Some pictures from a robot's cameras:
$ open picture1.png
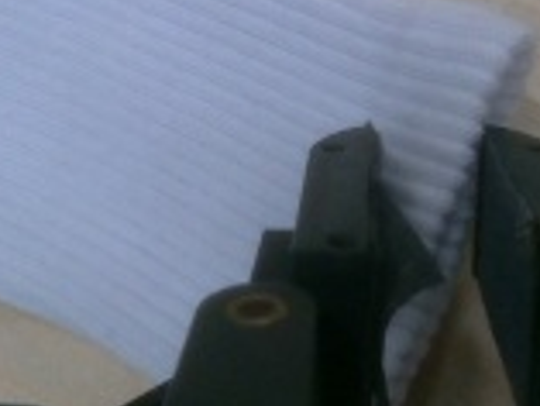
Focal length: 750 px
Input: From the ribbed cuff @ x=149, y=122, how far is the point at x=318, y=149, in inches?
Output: 1.3 inches
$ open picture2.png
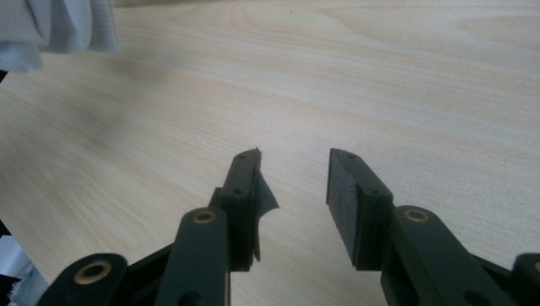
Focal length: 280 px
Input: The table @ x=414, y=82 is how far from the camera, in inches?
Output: 5.8 inches
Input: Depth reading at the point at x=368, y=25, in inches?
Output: 6.7 inches
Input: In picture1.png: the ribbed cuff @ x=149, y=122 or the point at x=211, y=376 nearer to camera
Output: the point at x=211, y=376
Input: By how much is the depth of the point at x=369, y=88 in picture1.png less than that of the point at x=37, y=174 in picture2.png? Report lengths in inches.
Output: 6.5 inches
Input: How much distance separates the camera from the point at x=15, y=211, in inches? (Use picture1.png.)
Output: 4.8 inches
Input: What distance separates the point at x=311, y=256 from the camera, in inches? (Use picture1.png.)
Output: 2.8 inches
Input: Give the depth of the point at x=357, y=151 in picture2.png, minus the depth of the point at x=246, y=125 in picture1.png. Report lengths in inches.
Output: 1.7 inches
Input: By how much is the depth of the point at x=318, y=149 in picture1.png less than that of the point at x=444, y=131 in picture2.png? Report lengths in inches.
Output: 1.7 inches
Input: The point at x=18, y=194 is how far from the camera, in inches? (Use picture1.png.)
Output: 4.8 inches
